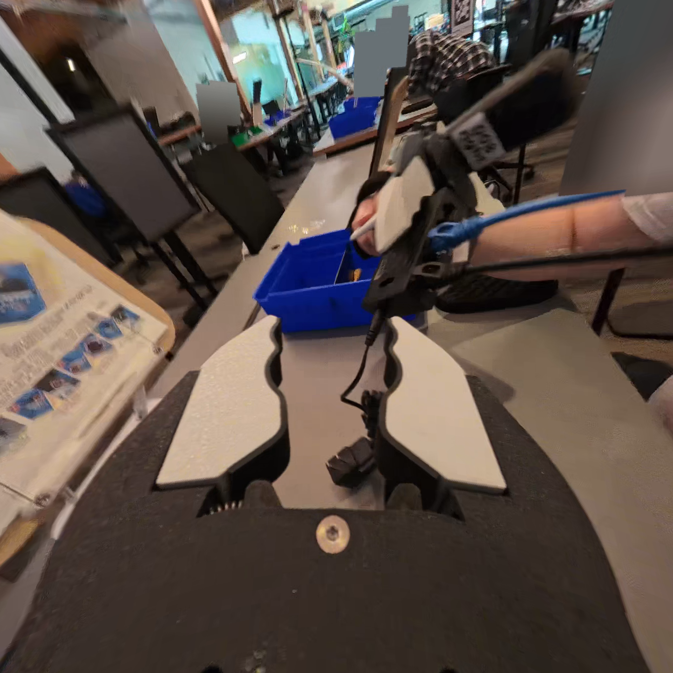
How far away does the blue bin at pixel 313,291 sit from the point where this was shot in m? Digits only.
0.467
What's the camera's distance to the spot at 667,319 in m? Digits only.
0.472
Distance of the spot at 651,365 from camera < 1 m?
yes
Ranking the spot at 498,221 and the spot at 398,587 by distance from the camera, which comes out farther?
spot at 498,221
